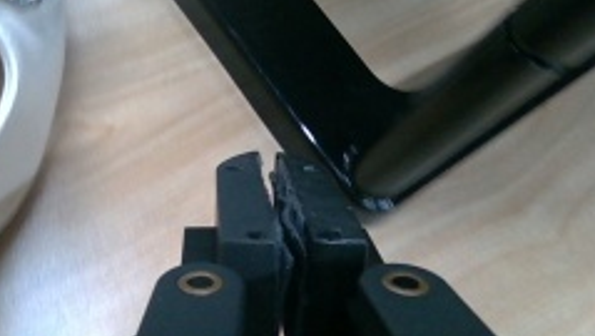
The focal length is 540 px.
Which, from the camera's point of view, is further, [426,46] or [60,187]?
[426,46]

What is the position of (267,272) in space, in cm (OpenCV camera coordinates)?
(-0.5, 1.5, 7.8)

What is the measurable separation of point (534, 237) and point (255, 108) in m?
0.106

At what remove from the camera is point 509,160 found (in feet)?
0.693

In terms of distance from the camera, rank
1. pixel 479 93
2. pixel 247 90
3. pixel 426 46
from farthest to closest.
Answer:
pixel 426 46 → pixel 247 90 → pixel 479 93

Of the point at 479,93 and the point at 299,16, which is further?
the point at 299,16

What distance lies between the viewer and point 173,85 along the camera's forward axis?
0.555 feet

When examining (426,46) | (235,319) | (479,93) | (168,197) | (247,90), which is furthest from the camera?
(426,46)

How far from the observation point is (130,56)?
0.550 feet

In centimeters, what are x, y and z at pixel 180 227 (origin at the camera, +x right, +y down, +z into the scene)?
(-3.3, 1.7, 14.9)

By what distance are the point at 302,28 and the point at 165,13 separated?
0.046 m

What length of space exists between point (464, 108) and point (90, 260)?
3.87 inches

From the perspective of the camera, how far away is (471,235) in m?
0.189

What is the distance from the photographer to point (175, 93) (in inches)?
6.63

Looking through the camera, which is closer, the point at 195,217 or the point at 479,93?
the point at 479,93

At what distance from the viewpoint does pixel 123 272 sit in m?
0.137

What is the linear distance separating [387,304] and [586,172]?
182 mm

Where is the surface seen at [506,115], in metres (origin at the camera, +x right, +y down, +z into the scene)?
(0.046, -0.012, 0.130)

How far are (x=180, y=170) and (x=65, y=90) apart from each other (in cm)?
4.2

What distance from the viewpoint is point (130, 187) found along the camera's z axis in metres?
0.148

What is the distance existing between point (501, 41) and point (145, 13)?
11.3cm

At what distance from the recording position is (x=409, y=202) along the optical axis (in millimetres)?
185

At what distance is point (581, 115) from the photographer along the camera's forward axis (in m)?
0.239
